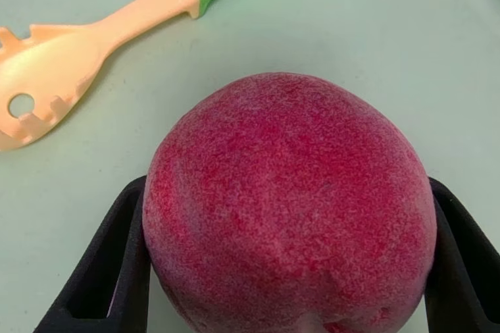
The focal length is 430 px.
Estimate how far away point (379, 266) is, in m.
0.080
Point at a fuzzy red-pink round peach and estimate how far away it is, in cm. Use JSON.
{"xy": [290, 211], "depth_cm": 8.0}
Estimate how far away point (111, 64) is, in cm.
16.1
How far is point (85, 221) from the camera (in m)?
0.146
